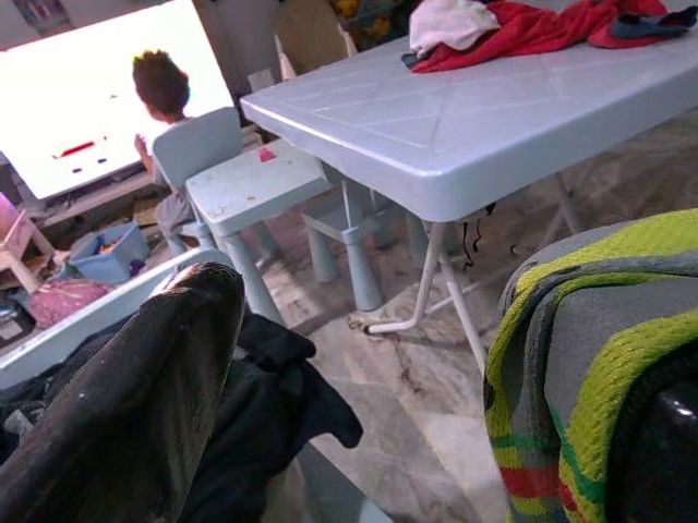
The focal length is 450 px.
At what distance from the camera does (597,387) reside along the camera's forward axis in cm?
6.1

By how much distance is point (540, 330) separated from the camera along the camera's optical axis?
0.081m

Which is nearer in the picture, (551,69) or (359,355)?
(551,69)

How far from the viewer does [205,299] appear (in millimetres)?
78

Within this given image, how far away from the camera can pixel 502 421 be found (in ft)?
0.331

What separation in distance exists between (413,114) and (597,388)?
48.4 cm

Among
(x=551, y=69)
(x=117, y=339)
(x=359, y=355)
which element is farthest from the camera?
(x=359, y=355)

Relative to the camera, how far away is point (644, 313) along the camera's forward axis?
0.061 m

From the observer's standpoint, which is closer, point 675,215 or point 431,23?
point 675,215

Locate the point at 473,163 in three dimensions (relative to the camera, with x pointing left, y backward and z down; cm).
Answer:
(-9.9, -35.1, -7.8)

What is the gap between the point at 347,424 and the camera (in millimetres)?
415

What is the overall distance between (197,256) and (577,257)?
56.6 cm

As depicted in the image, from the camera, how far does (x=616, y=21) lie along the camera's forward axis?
1.642ft

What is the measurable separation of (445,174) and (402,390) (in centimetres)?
90.0

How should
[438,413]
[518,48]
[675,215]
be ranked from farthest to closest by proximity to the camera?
[438,413] > [518,48] > [675,215]

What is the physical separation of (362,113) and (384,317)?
911 mm

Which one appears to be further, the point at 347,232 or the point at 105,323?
the point at 347,232

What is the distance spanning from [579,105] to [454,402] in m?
0.845

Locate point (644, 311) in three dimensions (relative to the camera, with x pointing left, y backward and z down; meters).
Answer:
(-0.042, -0.062, 0.007)

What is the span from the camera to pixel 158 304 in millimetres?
72

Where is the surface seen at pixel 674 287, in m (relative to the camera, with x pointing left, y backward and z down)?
(-0.050, -0.066, 0.004)

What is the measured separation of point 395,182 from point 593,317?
0.356 m

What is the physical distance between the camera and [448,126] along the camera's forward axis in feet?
1.440
